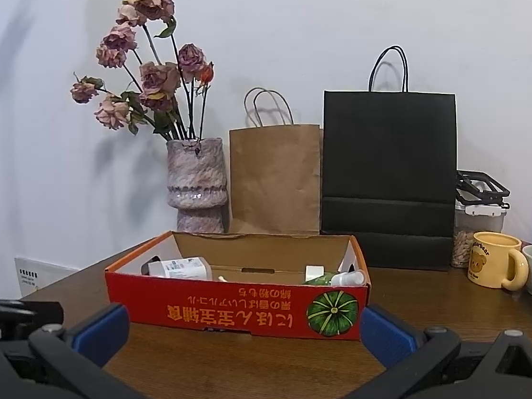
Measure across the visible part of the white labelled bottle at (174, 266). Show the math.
True size ≈ 9.8 cm
Opposite edges: (144, 265), (211, 269)
Apparent size = √((211 − 144)² + (269 − 265)²) = 67 px
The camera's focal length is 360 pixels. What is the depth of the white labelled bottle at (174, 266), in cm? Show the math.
Depth = focal length × true size / apparent size = 360 × 9.8 / 67 = 52.7 cm
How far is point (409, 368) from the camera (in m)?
0.068
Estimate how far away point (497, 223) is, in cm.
54.7
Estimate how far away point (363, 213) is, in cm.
63.2
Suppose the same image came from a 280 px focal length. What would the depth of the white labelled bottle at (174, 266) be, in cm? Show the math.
Depth = focal length × true size / apparent size = 280 × 9.8 / 67 = 41.0 cm
